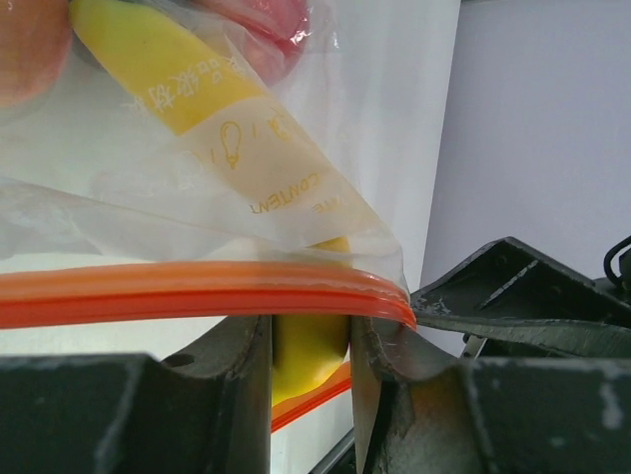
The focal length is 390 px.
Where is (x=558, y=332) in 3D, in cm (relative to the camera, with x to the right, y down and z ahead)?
(10.8, 4.2, 17.0)

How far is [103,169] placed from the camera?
200mm

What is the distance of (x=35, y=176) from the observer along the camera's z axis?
7.11 inches

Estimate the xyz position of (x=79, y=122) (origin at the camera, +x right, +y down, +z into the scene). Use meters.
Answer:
(-0.115, -0.056, 0.189)

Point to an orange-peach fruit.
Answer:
(27, 46)

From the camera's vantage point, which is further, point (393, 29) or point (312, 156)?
point (393, 29)

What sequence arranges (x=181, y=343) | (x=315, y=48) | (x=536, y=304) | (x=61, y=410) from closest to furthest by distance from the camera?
(x=61, y=410) < (x=536, y=304) < (x=181, y=343) < (x=315, y=48)

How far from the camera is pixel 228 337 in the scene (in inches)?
3.48

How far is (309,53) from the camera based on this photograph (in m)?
0.334

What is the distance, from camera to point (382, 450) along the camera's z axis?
0.231 ft

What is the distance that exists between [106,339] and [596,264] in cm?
70.3

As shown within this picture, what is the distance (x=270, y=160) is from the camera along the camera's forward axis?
0.128 meters

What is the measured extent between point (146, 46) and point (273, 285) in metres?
0.094

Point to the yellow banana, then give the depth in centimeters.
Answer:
(311,346), 11.6 centimeters

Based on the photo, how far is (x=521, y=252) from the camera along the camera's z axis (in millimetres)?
205

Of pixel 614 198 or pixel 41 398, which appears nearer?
pixel 41 398

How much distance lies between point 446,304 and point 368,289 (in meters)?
0.093

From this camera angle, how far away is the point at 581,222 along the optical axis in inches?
24.70

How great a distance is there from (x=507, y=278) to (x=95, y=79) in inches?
9.20
